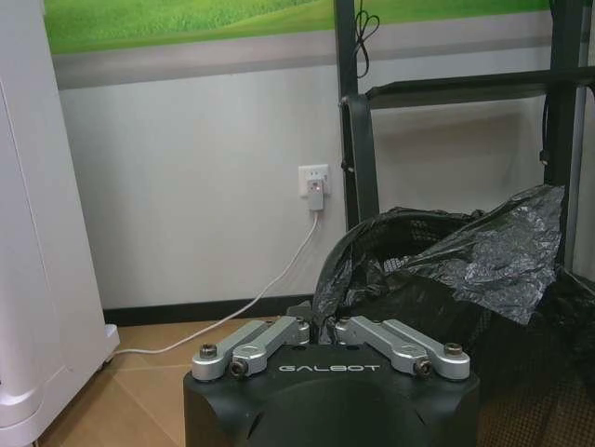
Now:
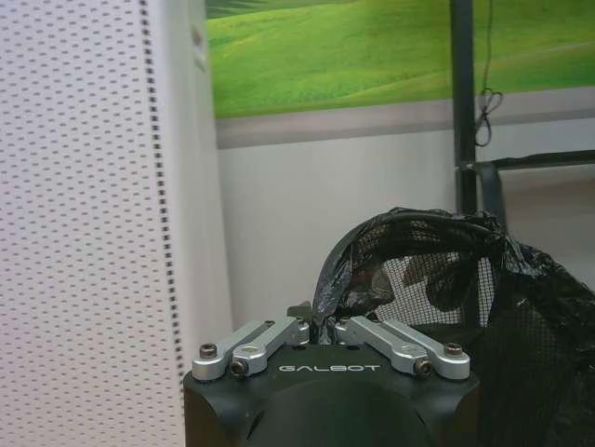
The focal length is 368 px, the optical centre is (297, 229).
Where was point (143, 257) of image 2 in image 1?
out of view
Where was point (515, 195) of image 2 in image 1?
[412, 136]
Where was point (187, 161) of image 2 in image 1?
out of view
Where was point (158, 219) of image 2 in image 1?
out of view
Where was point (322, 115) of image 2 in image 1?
[203, 48]
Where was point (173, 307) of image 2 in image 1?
out of view
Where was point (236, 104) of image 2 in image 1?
[106, 34]
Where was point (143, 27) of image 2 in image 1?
out of view
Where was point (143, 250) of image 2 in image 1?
out of view
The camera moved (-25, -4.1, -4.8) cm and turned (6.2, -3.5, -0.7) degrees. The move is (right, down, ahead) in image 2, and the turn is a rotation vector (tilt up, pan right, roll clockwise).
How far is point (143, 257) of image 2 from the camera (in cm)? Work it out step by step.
In image 1: out of view, so can't triangulate
Depth ≈ 56.7 cm
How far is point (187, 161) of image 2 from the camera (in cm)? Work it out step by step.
In image 1: out of view, so can't triangulate
Depth ≈ 60.4 cm
